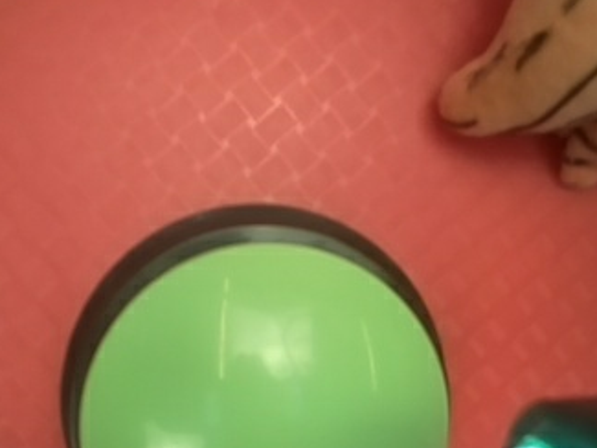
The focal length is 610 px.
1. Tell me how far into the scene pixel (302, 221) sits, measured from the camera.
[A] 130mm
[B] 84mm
A
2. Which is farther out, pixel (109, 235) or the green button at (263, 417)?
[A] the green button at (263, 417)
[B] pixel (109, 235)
B
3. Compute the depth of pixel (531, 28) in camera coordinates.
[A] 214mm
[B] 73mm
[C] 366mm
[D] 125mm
D
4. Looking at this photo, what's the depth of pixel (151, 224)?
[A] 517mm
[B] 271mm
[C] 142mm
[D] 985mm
C
